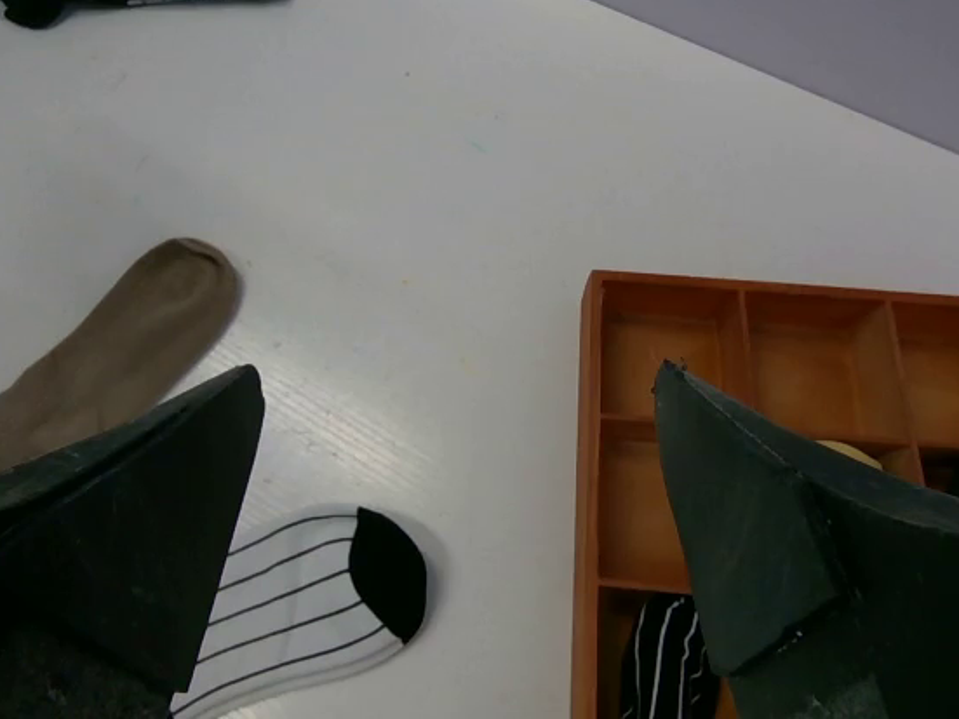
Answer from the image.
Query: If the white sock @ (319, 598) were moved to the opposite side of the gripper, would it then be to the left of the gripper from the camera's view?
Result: no
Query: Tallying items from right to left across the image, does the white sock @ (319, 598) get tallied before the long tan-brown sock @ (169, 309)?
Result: yes
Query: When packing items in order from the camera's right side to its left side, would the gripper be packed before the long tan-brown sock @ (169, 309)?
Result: yes
